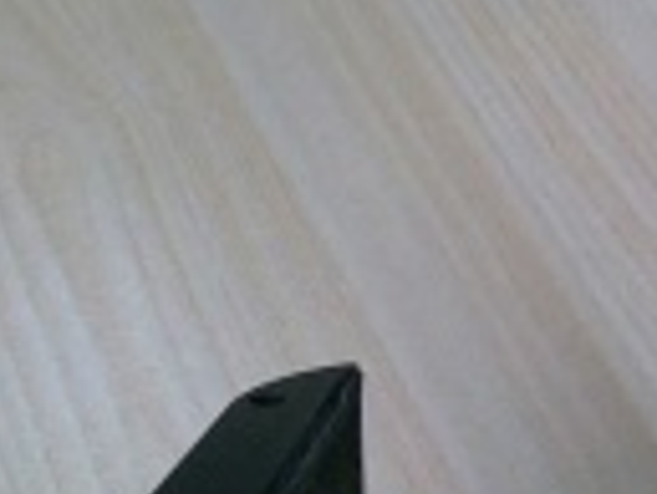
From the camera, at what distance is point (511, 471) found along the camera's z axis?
0.517ft

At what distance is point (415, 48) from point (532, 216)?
38 millimetres

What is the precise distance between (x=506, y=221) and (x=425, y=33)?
39 mm

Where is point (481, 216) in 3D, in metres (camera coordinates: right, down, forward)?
(0.025, -0.005, 0.176)

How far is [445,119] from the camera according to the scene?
18.5 cm

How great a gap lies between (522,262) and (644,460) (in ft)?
0.121

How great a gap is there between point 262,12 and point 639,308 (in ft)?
0.285

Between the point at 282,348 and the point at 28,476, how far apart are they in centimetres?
4.4

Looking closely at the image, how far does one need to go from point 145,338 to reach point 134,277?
1.1cm

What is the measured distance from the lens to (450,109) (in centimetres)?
18.5

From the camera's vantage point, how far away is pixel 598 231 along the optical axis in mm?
168

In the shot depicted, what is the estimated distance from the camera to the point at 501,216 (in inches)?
6.87

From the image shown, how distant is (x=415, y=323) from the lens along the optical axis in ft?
0.564

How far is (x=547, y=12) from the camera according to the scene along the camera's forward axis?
0.187 metres

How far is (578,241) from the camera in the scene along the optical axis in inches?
6.64

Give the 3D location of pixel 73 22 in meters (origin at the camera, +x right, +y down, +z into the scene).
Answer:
(-0.043, -0.039, 0.217)

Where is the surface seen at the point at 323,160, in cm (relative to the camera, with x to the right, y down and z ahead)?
(0.0, -1.4, 18.9)

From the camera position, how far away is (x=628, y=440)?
15.4 centimetres
